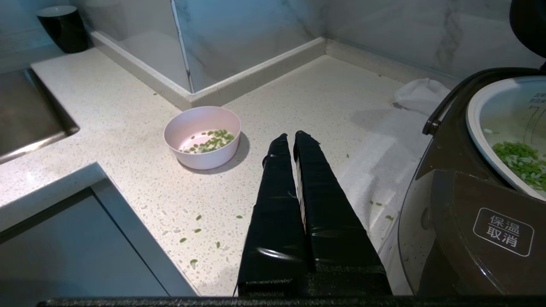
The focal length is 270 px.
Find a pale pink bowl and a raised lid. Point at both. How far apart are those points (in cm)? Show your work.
Pale pink bowl: at (204, 160), depth ≈ 39.2 cm
Raised lid: at (528, 25), depth ≈ 26.4 cm
Offset in the image plane ≈ 37.2 cm
Depth offset = 39.2 − 26.4 = 12.8 cm
Total distance = √(offset in the image plane² + depth offset²) = √(37.2² + 12.8²) = 39.3 cm
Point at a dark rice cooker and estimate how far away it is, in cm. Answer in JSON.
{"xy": [469, 221], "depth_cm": 13.2}
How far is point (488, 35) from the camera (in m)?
0.479
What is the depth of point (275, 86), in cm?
60.1
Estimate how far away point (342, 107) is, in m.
0.542
